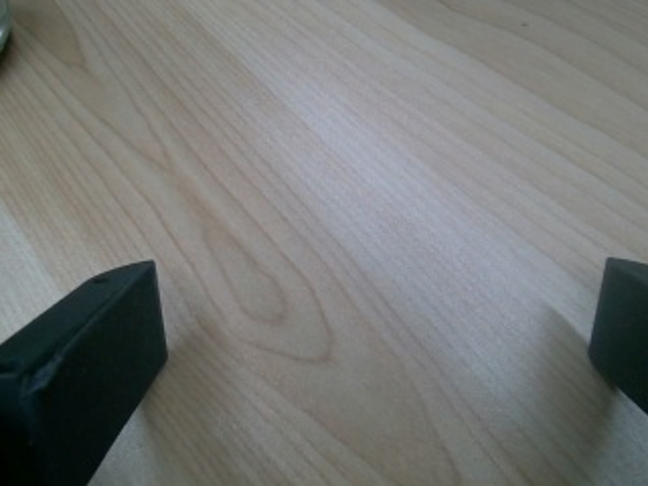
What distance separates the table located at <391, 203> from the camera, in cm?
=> Roughly 14.7 centimeters.
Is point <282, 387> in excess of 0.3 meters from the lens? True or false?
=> false
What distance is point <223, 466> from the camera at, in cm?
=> Its depth is about 11.3 centimeters.
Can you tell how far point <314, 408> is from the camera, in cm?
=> Estimated at 11.9 centimeters.
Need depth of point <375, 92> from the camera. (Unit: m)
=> Its depth is about 0.169 meters.
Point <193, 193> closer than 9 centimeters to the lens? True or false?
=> false
